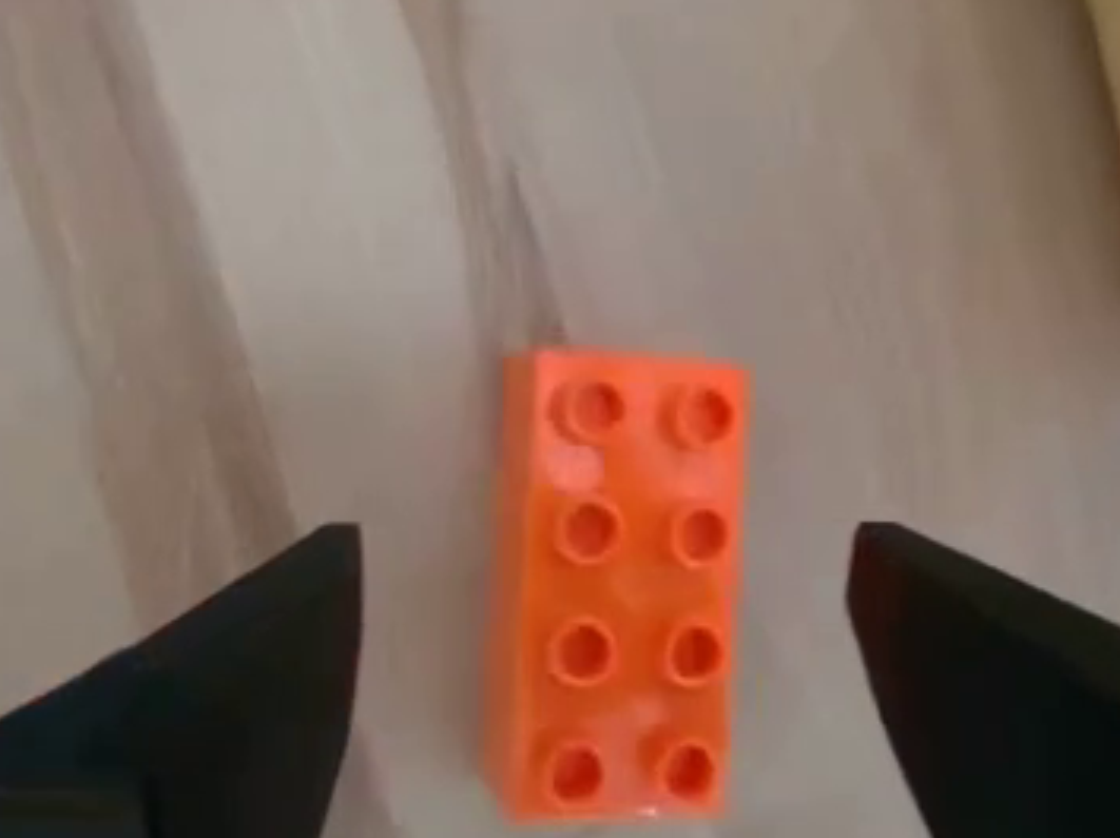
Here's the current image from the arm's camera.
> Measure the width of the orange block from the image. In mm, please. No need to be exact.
33 millimeters.
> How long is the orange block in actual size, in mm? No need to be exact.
62 millimeters.
